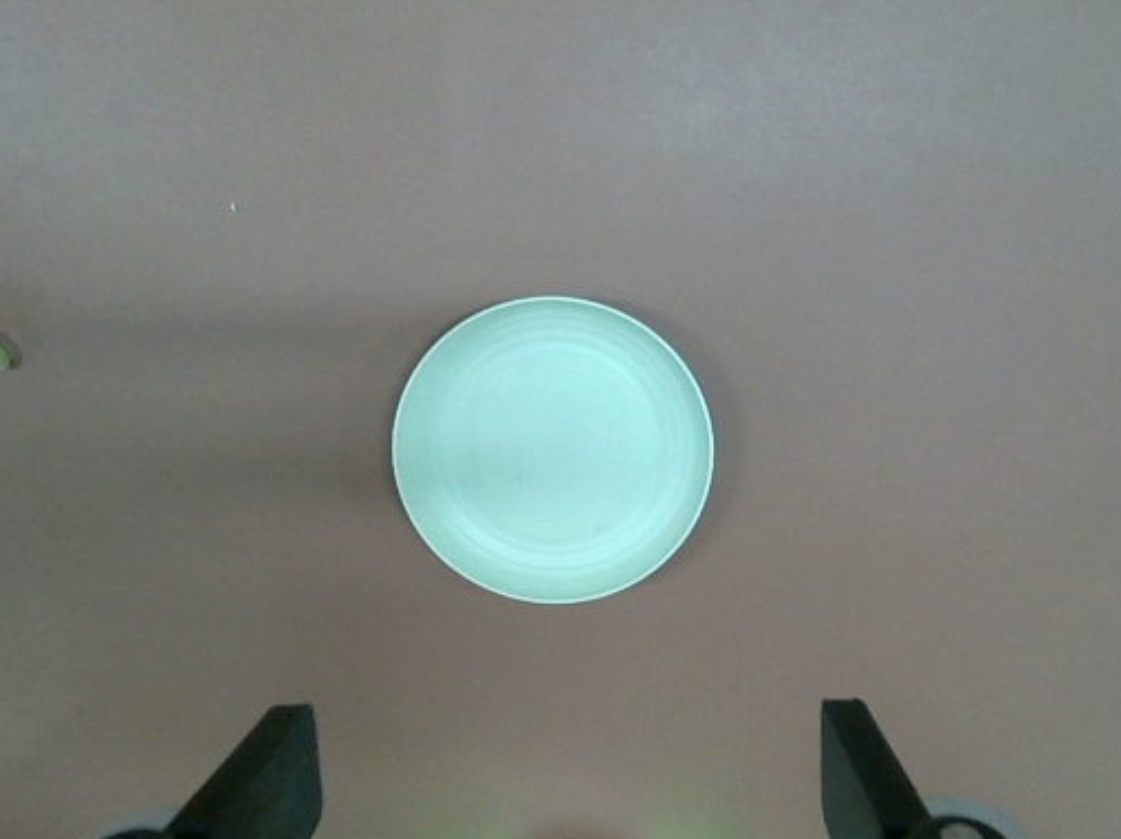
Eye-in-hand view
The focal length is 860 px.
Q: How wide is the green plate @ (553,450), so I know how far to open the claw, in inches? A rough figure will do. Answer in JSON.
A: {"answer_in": 9}
